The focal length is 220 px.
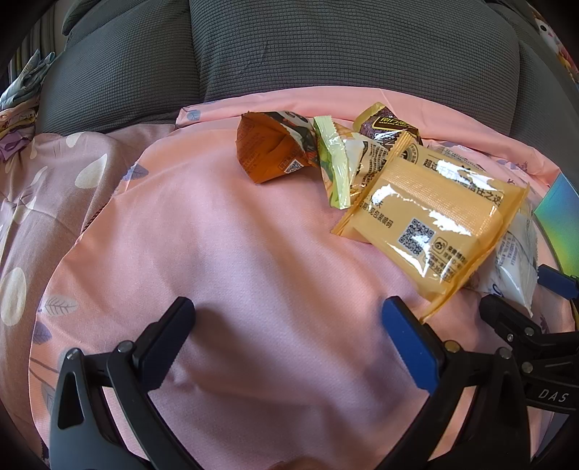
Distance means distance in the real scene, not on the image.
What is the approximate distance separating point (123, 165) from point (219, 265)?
21.0 centimetres

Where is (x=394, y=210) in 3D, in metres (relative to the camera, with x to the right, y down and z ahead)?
(0.051, -0.013, 0.100)

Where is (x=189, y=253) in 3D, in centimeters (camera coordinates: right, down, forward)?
(-6.1, 1.0, 12.5)

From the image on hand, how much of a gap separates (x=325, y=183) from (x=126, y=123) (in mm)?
417

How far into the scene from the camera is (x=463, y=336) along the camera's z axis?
3.38 inches

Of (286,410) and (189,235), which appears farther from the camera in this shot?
(189,235)

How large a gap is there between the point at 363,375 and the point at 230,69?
0.393m

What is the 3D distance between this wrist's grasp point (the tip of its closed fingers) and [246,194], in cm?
7.8

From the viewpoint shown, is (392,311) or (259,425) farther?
(392,311)

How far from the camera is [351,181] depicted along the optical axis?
0.118 meters

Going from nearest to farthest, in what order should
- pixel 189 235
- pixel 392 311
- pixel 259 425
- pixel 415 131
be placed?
pixel 259 425, pixel 392 311, pixel 189 235, pixel 415 131

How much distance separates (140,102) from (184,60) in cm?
10.7

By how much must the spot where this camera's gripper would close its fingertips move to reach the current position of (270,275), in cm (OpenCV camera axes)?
(-1.0, -1.5, -1.7)

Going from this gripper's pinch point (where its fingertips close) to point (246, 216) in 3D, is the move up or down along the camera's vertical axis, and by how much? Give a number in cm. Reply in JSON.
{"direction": "up", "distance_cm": 4.8}

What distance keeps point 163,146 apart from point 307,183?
17.0cm

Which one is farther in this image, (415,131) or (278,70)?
(278,70)

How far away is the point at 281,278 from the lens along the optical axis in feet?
0.372

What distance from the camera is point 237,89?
0.958 feet

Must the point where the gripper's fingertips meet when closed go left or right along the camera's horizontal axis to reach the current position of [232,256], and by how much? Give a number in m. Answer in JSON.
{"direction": "left", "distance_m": 0.032}

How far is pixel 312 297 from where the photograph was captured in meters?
0.108

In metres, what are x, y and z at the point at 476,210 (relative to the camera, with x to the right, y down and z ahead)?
(0.081, -0.011, 0.071)

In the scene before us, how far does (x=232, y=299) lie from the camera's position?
0.346 ft

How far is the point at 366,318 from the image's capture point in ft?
0.328

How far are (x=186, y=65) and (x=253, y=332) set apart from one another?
1.362ft

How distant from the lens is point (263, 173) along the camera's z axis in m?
0.160

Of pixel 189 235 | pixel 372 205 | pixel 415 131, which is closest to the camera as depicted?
pixel 372 205

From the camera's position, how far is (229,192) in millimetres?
160
